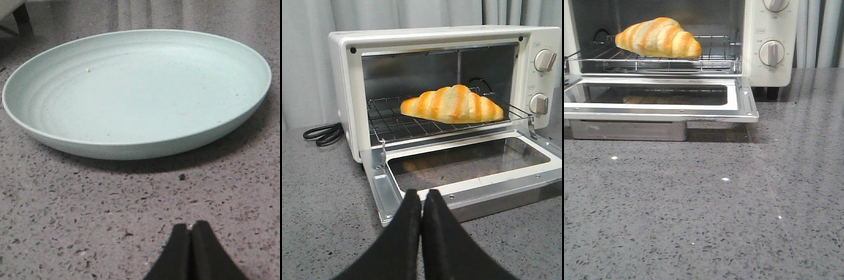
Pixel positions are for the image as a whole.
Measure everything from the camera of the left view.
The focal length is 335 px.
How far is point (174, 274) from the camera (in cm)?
8.0
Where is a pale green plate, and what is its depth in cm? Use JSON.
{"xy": [136, 88], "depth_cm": 29.4}
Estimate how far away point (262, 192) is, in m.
0.193
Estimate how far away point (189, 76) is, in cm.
31.0
